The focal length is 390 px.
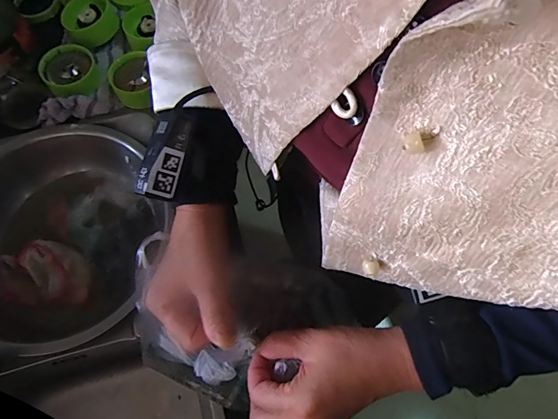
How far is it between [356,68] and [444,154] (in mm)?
60

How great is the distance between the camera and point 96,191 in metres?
0.62

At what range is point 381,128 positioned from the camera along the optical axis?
0.20 metres

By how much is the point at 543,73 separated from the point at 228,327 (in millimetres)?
246

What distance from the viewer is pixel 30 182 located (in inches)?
23.37

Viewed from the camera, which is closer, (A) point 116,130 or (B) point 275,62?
(B) point 275,62

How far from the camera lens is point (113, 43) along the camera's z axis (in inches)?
25.92

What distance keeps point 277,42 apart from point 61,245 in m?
0.51

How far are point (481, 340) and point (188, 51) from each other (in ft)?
1.04

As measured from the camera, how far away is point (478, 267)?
0.700 ft

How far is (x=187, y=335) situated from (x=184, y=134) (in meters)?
0.16

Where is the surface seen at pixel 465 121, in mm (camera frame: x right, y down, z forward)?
(84, -40, 183)

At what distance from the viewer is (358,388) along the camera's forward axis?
0.964ft

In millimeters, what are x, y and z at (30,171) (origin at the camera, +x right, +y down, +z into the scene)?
(-388, -60, 587)

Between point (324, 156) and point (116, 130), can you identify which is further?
point (116, 130)

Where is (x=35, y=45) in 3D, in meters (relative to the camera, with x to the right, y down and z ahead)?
(-0.407, -0.275, 0.630)

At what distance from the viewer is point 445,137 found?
0.624ft

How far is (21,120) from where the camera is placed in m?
0.61

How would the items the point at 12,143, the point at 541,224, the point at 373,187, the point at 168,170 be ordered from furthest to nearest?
the point at 12,143, the point at 168,170, the point at 373,187, the point at 541,224

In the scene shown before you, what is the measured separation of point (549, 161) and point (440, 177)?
0.04m

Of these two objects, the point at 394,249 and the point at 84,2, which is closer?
the point at 394,249

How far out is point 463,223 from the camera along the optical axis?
20.3cm

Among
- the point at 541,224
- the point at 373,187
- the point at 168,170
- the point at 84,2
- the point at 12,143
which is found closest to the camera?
the point at 541,224
